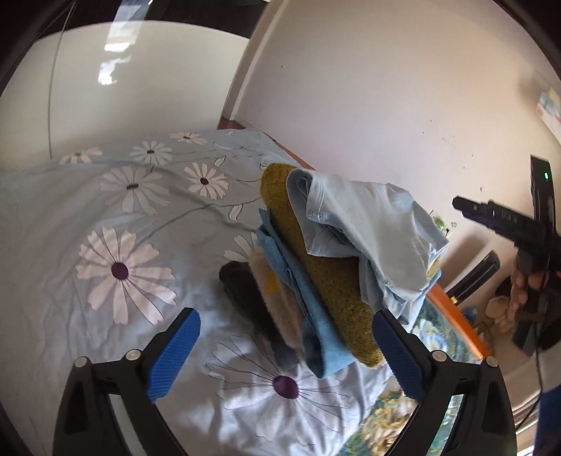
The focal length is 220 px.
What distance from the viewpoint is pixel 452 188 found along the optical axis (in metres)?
1.21

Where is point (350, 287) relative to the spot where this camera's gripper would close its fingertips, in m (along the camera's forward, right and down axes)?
(0.070, 0.068, 0.009)

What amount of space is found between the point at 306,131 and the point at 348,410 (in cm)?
206.9

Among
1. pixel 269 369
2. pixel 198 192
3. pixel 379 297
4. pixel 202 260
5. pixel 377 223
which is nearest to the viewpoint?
pixel 379 297

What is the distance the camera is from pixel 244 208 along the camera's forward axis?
1.853 ft

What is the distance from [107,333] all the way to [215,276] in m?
0.24

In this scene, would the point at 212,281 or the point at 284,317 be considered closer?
the point at 284,317

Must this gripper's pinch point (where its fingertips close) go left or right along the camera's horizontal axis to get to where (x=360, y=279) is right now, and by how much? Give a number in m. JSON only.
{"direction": "right", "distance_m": 0.074}

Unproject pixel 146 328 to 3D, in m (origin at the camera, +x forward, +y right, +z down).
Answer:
(0.287, -0.219, 0.140)

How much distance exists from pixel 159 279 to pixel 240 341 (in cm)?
18.5

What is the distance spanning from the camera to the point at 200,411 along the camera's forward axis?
23.2 centimetres

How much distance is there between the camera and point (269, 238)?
239 mm

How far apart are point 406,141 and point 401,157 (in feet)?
0.46

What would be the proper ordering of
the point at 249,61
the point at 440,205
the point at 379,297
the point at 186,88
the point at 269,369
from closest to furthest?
the point at 379,297 → the point at 269,369 → the point at 186,88 → the point at 440,205 → the point at 249,61

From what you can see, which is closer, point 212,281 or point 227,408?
point 227,408

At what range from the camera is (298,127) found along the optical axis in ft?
6.20

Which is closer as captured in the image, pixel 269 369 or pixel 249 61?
pixel 269 369

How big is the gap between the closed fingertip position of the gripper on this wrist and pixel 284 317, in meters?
0.15

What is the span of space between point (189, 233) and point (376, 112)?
5.489 ft

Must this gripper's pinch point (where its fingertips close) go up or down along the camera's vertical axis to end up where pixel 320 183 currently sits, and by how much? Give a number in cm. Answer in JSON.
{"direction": "up", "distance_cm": 8.8}

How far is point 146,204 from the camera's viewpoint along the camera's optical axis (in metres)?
0.45

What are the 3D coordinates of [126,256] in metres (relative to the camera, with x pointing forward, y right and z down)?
(0.347, -0.302, 0.027)

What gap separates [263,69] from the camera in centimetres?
179.0

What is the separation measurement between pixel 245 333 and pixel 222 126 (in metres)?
2.46

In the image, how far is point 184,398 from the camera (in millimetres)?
238

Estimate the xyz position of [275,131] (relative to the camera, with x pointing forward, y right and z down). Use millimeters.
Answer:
(2072, -56, -1166)

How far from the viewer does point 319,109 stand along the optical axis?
166.8cm
